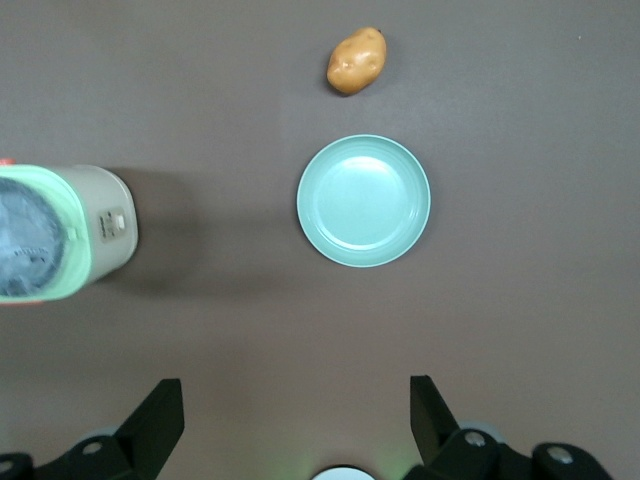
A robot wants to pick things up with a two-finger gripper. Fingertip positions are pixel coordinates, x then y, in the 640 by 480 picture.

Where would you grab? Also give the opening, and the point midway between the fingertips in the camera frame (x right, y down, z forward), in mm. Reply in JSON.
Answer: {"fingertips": [[338, 37], [375, 90]], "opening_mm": 87, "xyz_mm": [45, -246, 533]}

